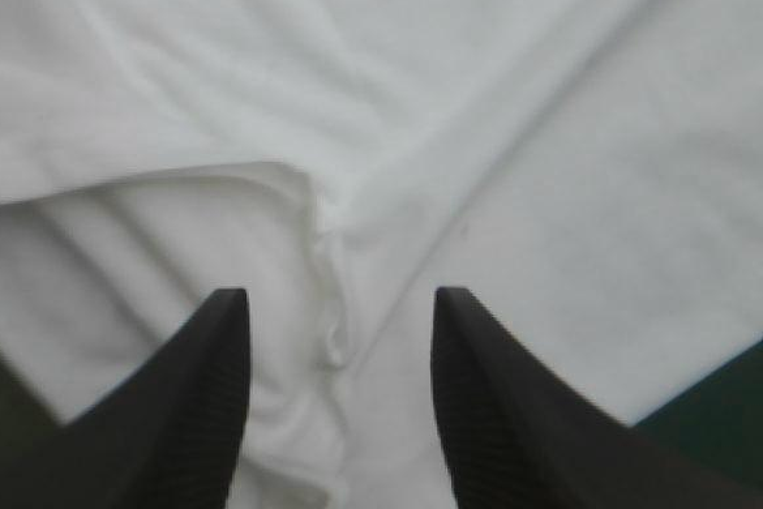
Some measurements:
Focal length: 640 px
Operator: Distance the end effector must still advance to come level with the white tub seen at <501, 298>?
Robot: I'd need a view that shows the white tub, and this one doesn't.
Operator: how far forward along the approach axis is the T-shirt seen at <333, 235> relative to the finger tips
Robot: Roughly 110 mm.
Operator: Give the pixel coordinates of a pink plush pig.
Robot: No pink plush pig in view, so I can't say.
